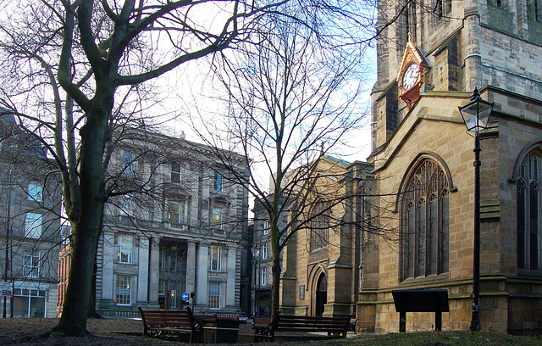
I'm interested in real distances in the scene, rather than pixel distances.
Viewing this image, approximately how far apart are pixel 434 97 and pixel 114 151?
16.0 m

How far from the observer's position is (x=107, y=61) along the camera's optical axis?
1029 cm

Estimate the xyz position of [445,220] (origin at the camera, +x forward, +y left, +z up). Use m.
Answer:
(16.91, -5.43, -1.47)

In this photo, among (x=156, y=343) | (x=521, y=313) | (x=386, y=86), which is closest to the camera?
(x=156, y=343)

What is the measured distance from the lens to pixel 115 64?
1045 centimetres

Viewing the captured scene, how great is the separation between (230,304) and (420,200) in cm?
4197

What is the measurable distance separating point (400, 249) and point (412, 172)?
106 inches

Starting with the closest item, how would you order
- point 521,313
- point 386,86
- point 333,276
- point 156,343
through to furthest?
point 156,343
point 521,313
point 333,276
point 386,86

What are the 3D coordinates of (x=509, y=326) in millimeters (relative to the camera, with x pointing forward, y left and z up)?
(13195, -5801, -3720)

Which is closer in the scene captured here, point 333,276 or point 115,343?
point 115,343

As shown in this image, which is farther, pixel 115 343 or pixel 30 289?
pixel 30 289

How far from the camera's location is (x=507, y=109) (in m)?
15.0

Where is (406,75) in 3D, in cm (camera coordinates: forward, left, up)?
(3628, -904, 654)

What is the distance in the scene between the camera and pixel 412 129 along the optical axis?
60.3 ft

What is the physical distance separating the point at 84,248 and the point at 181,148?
30.3 feet

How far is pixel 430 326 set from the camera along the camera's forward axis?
637 inches

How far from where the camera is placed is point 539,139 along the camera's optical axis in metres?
15.3

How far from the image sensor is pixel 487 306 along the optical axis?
13594 mm

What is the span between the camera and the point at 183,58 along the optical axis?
1092cm

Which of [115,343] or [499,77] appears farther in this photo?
[499,77]

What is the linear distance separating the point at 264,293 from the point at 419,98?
5311 cm

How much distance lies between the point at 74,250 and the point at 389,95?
102 feet

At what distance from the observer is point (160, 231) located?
52844 mm
